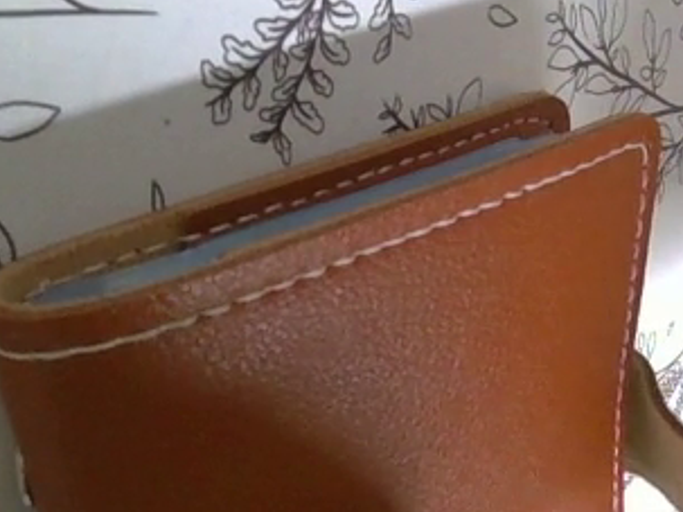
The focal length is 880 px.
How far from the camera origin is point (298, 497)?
79 mm

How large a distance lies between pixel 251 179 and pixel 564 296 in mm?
37

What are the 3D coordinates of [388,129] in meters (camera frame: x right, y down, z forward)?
(0.005, -0.014, 0.099)

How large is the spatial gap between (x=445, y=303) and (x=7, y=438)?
4.1cm

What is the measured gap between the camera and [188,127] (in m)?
0.08

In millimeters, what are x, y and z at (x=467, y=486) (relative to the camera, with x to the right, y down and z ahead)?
(14, 25, 94)

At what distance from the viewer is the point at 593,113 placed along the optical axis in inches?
4.97

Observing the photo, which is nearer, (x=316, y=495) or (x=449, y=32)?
(x=316, y=495)

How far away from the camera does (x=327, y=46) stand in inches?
3.57

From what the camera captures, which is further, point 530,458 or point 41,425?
point 530,458

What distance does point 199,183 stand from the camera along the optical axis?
0.275 feet

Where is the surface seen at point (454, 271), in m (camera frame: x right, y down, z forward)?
(0.011, 0.002, 0.083)

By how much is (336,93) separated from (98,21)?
0.03 m

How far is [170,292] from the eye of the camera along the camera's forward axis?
65 millimetres

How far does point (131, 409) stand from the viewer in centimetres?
6.6

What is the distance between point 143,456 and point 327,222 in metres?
0.02

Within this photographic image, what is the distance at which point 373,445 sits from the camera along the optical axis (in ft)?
0.27

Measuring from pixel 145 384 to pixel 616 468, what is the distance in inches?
2.85

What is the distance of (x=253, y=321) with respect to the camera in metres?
0.07

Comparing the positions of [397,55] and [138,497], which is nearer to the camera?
[138,497]

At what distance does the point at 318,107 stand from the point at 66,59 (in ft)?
0.09
